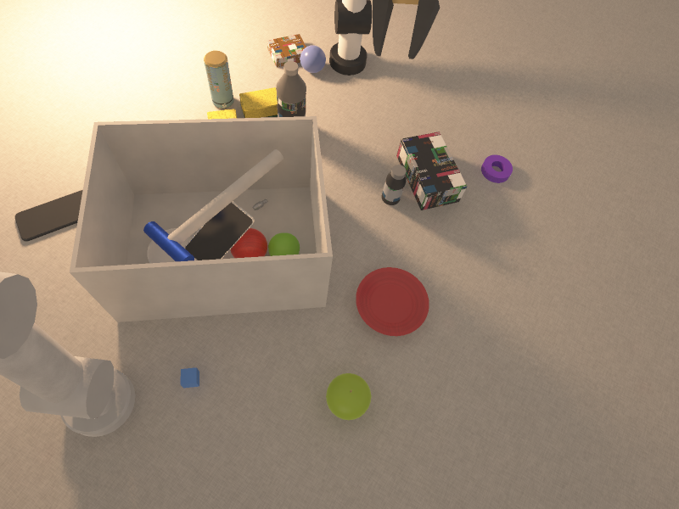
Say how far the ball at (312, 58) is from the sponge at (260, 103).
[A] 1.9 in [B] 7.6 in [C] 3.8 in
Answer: [B]
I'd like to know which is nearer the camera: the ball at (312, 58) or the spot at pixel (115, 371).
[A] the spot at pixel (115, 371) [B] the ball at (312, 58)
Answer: [A]
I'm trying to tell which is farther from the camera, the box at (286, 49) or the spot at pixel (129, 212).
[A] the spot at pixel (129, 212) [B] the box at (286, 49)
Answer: [B]
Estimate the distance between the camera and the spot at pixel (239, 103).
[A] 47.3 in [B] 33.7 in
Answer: [A]
